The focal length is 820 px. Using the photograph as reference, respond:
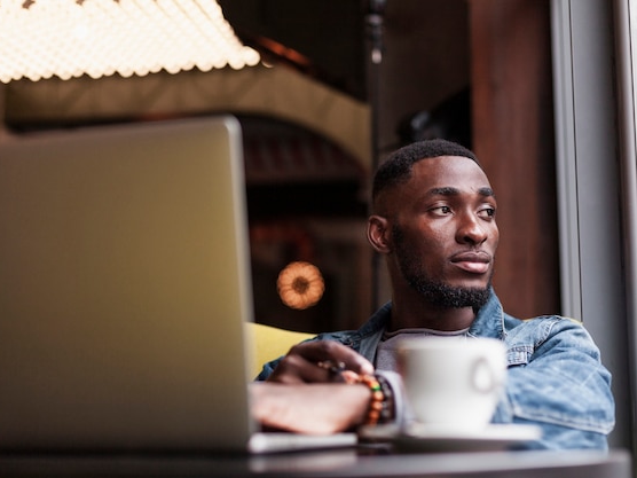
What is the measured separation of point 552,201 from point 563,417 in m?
1.64

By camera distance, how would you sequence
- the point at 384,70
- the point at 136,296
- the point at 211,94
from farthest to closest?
the point at 211,94, the point at 384,70, the point at 136,296

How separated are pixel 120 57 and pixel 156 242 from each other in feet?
9.46

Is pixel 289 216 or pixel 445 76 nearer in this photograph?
pixel 445 76

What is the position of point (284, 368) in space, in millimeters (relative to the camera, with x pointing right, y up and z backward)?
(-50, -192, -1219)

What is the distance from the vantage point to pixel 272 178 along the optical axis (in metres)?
8.52

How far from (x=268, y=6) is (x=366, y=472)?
3621mm

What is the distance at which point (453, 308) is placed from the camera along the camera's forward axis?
178 centimetres

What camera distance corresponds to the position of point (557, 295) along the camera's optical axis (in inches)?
97.6

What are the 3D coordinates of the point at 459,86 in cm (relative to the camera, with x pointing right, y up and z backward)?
(63, 68, -366)

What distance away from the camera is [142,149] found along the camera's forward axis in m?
0.75

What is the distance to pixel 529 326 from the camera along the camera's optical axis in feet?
5.14

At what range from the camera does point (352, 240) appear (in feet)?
38.7

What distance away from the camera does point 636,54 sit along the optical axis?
2.06 metres

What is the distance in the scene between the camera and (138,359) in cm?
76

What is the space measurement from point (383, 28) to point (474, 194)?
300cm

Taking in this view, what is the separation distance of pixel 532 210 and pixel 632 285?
0.59 metres

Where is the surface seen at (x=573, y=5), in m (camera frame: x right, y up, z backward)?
(0.71, 0.65, -2.28)

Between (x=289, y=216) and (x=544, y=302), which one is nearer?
(x=544, y=302)

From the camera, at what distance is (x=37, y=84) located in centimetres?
694

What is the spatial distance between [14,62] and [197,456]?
3103 millimetres

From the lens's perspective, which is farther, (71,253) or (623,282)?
(623,282)

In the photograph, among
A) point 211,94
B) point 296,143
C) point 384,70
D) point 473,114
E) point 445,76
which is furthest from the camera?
point 296,143
